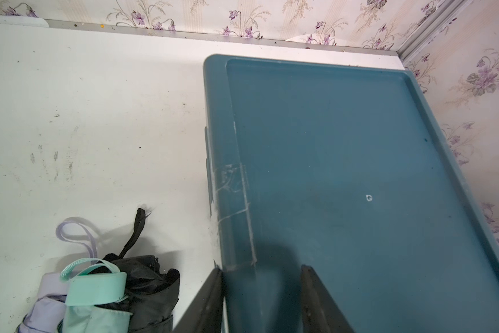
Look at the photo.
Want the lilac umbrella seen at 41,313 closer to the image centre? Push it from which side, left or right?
Left

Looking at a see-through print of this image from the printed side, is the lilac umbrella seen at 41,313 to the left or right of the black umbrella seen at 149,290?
Left

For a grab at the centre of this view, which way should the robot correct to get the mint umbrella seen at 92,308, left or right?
Left

